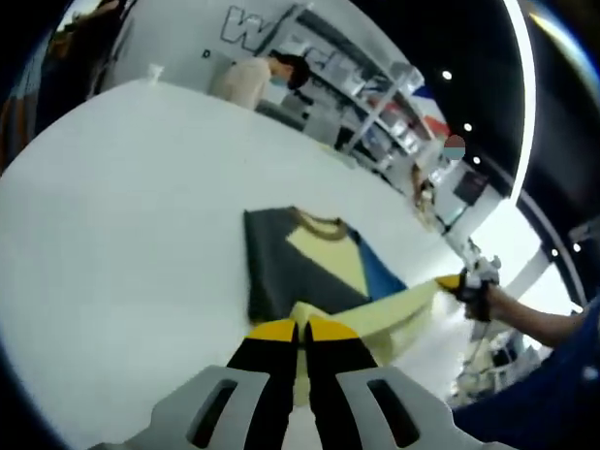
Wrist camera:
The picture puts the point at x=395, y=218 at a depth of 33.7 inches.
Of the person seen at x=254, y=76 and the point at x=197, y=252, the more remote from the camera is the person seen at x=254, y=76.
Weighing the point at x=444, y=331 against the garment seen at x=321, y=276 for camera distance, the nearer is the garment seen at x=321, y=276.
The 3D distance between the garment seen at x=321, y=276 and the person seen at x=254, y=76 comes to 40.6 inches.
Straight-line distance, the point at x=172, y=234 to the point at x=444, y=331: 24.2 inches.
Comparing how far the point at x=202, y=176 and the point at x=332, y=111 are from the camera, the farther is the point at x=332, y=111.
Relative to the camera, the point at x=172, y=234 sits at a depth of 7.9 inches.
